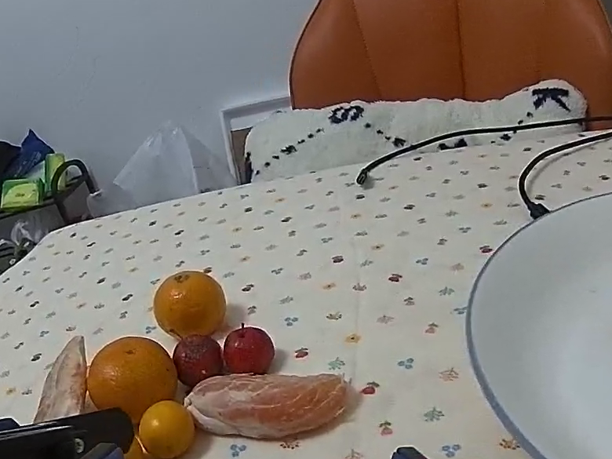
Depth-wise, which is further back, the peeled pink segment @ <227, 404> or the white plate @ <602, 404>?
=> The peeled pink segment.
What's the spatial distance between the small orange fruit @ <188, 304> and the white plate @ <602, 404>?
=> About 7.9 inches.
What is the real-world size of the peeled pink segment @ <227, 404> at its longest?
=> About 2.7 inches.
